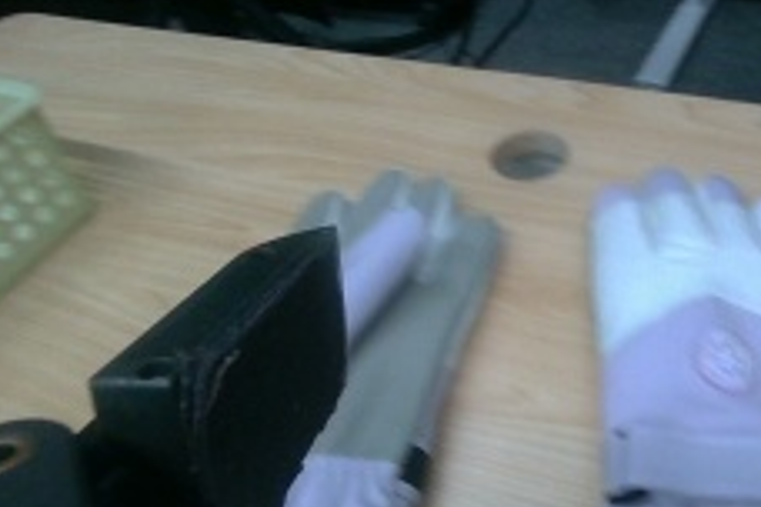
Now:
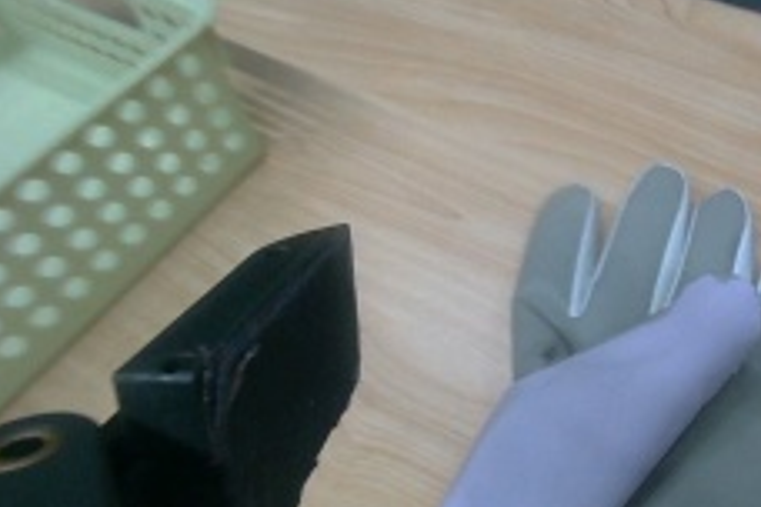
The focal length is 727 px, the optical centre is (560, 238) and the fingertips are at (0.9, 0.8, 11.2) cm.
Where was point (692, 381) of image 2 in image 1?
[374, 276]
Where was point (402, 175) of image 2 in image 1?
[204, 209]
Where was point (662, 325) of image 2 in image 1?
[356, 244]
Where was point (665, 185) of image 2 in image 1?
[389, 180]
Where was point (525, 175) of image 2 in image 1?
[298, 195]
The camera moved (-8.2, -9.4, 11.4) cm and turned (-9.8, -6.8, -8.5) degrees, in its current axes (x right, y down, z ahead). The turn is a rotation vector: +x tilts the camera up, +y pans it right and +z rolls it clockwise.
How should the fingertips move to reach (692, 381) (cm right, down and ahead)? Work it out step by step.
Match in image 1: (374, 276)
Lens distortion: small
Corrected for the turn = (374, 276) rotated by (9.8, 6.8, 8.5) degrees = (468, 131)
Parallax in y = 131 − 381 = -250 px
Pixels from centre = 131 − 238 = -107 px
Depth = (focal length × move down − pixels from centre × move ahead) / parallax = (727 × (-9.4) − (-107) × 11.4) / (-250) = (-6833.8 − (-1219.8)) / (-250) = -5614 / (-250) = 22.5 cm
Right of the camera = (x − centre x) × depth / focal length = (692 − 560) × 22.5 / 727 = 4.1 cm
Down from the camera = (y − centre y) × depth / focal length = (381 − 238) × 22.5 / 727 = 4.4 cm
Offset = (right, down, depth) − fingertips = (4.1, 4.4, 22.5) − (0.9, 0.8, 11.2) = (3.2, 3.6, 11.3) cm
Between the fingers? no
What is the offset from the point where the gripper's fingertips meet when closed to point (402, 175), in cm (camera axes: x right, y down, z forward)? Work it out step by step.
Match in image 1: (204, 209)
Lens distortion: small
Corrected for the turn = (204, 209) rotated by (9.8, 6.8, 8.5) degrees = (314, 42)
Parallax in y = 42 − 175 = -133 px
Pixels from centre = 42 − 238 = -196 px
Depth = (focal length × move down − pixels from centre × move ahead) / parallax = (727 × (-9.4) − (-196) × 11.4) / (-133) = (-6833.8 − (-2234.4)) / (-133) = -4599.4 / (-133) = 34.6 cm
Right of the camera = (x − centre x) × depth / focal length = (402 − 560) × 34.6 / 727 = -7.5 cm
Down from the camera = (y − centre y) × depth / focal length = (175 − 238) × 34.6 / 727 = -3.0 cm
Offset = (right, down, depth) − fingertips = (-7.5, -3.0, 34.6) − (0.9, 0.8, 11.2) = (-8.4, -3.8, 23.4) cm
Between the fingers? no
